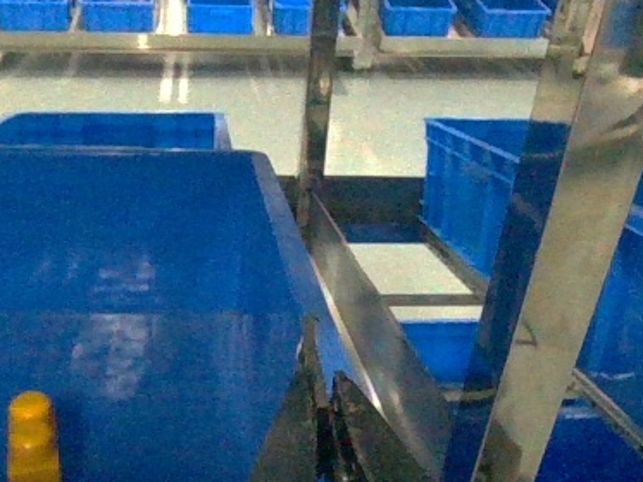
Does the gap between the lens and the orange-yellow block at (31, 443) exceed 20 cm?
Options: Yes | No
Yes
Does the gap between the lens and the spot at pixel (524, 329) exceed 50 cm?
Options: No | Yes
No
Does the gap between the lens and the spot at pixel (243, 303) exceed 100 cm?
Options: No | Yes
No
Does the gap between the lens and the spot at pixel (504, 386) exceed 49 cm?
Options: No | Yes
No
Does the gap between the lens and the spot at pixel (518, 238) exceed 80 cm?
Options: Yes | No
No
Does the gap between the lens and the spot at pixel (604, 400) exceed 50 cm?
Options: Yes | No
Yes
